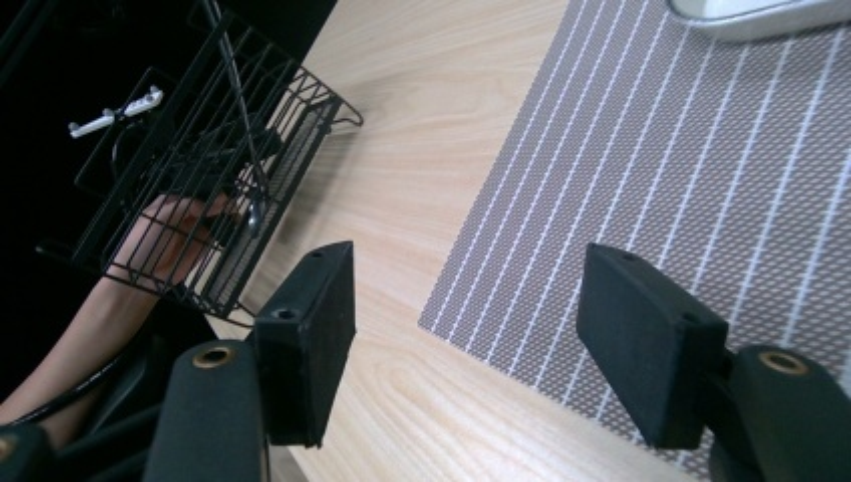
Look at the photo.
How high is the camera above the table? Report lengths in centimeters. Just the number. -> 14.6
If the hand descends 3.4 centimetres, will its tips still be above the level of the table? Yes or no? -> Yes.
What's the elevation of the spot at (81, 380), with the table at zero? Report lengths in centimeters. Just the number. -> 7.0
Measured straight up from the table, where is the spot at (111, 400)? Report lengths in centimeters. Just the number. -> 4.2
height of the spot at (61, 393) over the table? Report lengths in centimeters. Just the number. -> 7.8
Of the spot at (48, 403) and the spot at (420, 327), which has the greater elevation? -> spot at (48, 403)
